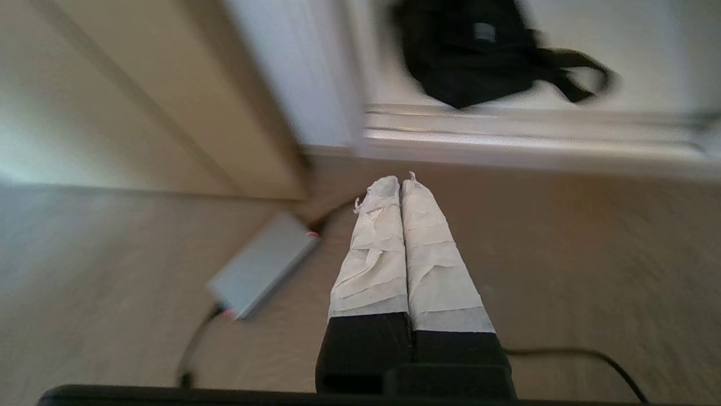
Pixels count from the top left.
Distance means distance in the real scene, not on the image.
* **the point at column 201, row 330 to the point at column 489, row 36 dist:** 86.0 cm
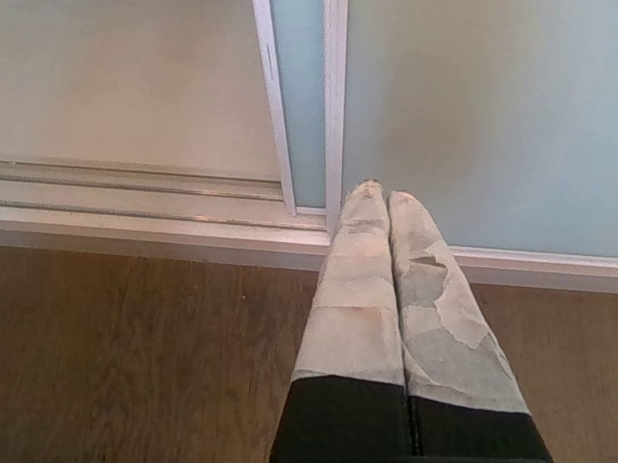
* **the point at column 200, row 178 to the point at column 539, row 305 dist:** 50.3 cm
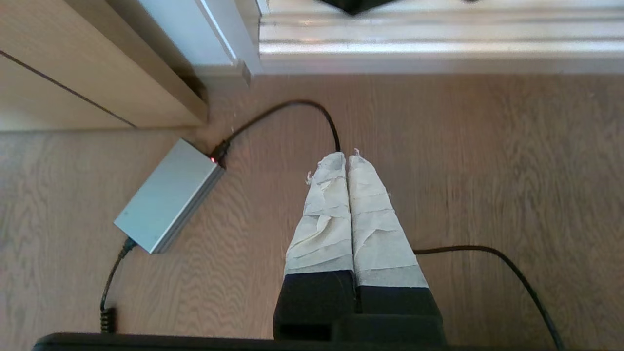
* **the point at column 519, row 89 to the point at column 410, row 59 dist:** 24.4 cm
